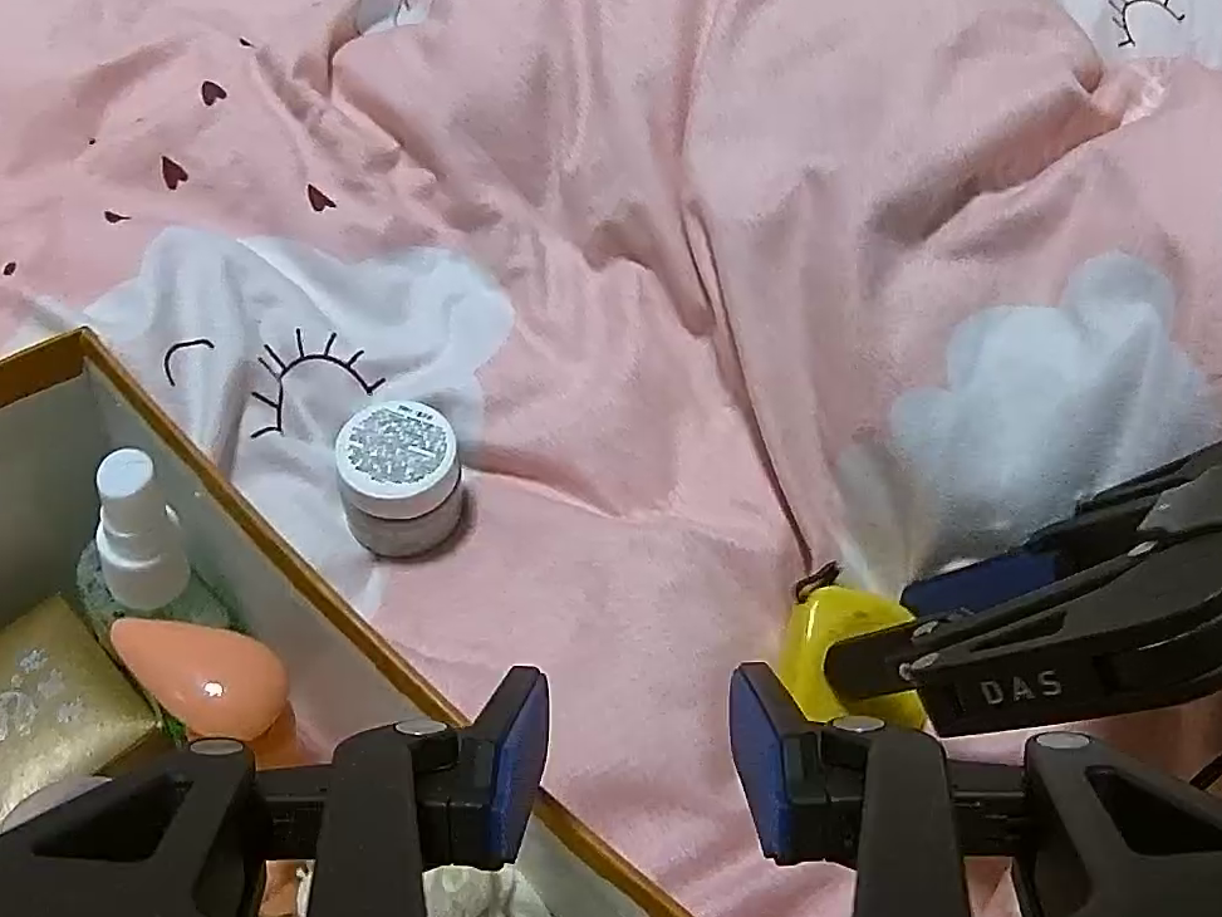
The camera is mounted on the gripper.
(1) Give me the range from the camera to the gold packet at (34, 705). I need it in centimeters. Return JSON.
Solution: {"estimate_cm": 20.9}
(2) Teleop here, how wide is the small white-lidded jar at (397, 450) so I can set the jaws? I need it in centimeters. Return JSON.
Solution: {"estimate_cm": 3.9}
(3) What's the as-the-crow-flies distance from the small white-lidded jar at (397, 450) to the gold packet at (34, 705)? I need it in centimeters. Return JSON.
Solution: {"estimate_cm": 13.7}
